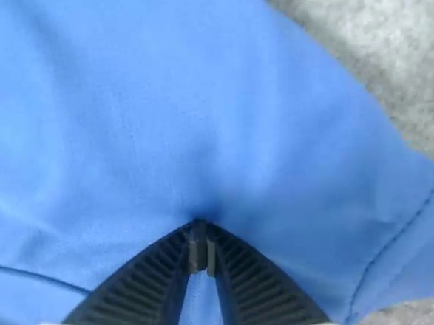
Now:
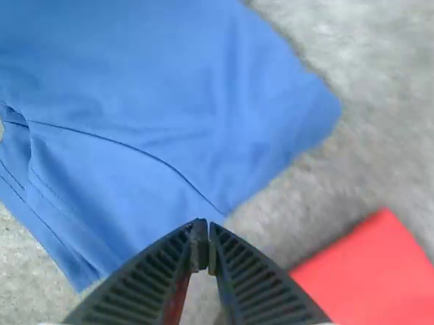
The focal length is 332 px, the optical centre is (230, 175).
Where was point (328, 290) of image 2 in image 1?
out of view
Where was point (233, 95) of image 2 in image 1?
[245, 186]
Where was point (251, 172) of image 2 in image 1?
hidden
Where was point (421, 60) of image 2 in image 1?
out of view
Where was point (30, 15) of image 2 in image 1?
out of view
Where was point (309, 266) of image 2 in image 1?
out of view
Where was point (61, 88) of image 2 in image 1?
out of view
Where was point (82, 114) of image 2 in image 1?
out of view
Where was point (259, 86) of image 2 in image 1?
[300, 170]
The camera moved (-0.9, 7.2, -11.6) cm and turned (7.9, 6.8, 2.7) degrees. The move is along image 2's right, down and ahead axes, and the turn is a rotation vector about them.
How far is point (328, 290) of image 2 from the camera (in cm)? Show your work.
Same point in image 1: out of view, so can't triangulate
Depth ≈ 24.2 cm
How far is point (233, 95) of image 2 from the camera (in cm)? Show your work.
Same point in image 1: (245, 186)
Lens distortion: small
With the camera's turn undone = (245, 186) rotated by (-7.9, -6.8, -2.7) degrees = (207, 233)
Disparity in y = 233 - 95 = 138 px
Pixels from centre = 233 - 175 = 58 px
Depth = (focal length · move down - pixels from centre · move ahead) / disparity = (332 · 7.2 - 58 · (-11.6)) / 138 = (2390.4 - (-672.8)) / 138 = 3063.2 / 138 = 22.2 cm
